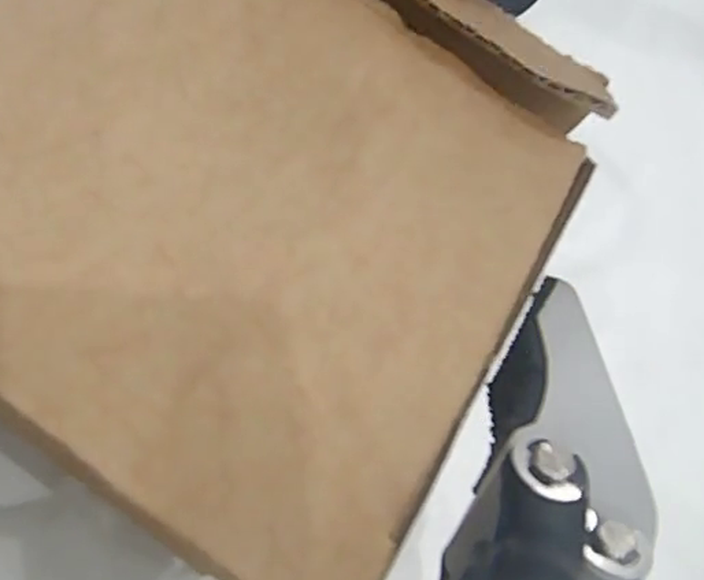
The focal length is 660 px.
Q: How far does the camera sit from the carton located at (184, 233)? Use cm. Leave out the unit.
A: 8.8
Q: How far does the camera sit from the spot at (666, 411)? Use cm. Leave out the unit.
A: 20.3
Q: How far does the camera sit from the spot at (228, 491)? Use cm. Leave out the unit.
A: 8.1
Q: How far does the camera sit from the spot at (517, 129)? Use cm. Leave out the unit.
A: 11.5
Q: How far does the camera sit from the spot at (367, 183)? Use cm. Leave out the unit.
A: 10.2
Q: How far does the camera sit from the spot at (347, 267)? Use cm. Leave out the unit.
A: 9.6
